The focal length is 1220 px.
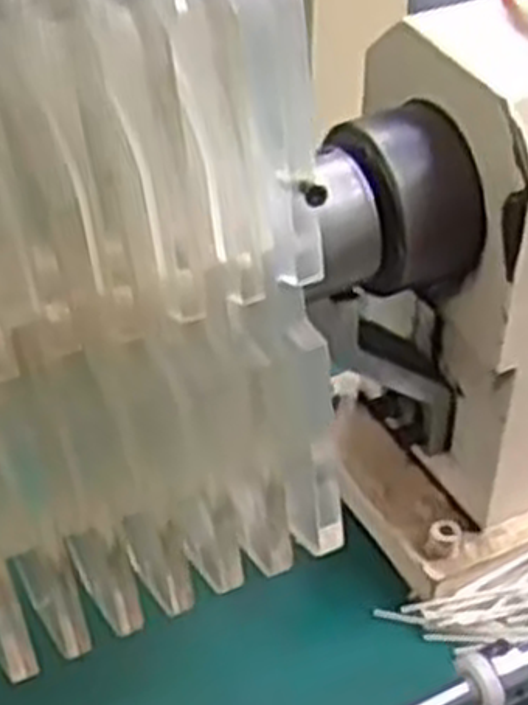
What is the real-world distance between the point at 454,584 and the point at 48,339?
228 millimetres

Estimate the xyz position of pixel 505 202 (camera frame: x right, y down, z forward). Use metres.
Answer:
(0.080, -0.049, 0.411)

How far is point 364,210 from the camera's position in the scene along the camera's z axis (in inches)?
16.31

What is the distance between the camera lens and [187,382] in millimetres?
379

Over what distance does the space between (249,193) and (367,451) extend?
20.4 cm

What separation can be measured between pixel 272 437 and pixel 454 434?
0.463ft

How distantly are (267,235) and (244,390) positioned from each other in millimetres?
48

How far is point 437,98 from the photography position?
0.432 m

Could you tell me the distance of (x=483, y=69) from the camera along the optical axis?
1.346ft

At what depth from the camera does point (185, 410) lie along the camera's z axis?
382 mm

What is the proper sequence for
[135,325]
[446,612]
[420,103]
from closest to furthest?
1. [135,325]
2. [420,103]
3. [446,612]

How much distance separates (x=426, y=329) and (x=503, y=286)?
0.085 meters

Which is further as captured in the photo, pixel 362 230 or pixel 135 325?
pixel 362 230

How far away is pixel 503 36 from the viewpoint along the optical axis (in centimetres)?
42.4

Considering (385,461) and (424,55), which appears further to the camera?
(385,461)

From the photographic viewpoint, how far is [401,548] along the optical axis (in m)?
0.513

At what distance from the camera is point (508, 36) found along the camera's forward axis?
0.425m

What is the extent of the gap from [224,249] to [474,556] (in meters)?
0.208

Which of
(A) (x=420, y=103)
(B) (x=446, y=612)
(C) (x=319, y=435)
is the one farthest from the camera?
(B) (x=446, y=612)

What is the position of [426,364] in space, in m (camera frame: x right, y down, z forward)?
(0.068, 0.005, 0.514)

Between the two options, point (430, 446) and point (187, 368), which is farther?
point (430, 446)

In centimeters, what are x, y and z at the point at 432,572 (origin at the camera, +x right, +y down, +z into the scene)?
(7.0, 9.1, 49.9)

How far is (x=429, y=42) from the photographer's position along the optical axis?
16.80 inches
